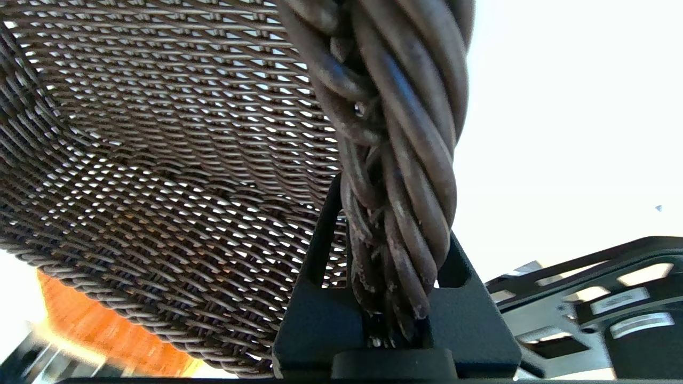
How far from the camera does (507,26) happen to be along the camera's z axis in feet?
0.67

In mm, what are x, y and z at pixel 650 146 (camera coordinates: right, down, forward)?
(204, -32, 227)

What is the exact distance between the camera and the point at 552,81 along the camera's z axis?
21.8 cm

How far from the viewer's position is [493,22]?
204mm

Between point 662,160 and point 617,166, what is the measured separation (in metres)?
0.02

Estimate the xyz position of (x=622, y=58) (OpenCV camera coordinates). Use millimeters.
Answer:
(165, -80, 201)

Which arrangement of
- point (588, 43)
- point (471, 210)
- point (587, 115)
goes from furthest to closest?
1. point (471, 210)
2. point (587, 115)
3. point (588, 43)

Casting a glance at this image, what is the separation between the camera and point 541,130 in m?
0.24

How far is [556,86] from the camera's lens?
219 millimetres

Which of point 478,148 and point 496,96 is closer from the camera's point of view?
point 496,96

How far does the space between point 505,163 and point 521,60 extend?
78 mm

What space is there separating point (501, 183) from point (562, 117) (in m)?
0.07

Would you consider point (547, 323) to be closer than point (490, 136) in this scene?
No

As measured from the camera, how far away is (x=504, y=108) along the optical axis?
0.24 metres

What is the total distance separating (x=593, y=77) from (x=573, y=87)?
0.01 metres

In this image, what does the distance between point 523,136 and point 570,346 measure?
23.8 cm

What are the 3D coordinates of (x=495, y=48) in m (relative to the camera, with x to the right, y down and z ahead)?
(0.096, -0.091, 0.213)

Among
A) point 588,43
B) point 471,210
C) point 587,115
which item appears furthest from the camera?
point 471,210

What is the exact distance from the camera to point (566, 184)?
10.23 inches

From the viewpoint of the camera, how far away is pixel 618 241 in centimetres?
27.7

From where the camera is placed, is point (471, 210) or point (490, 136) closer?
point (490, 136)

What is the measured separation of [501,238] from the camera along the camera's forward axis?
12.13 inches

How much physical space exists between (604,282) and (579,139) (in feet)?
0.42
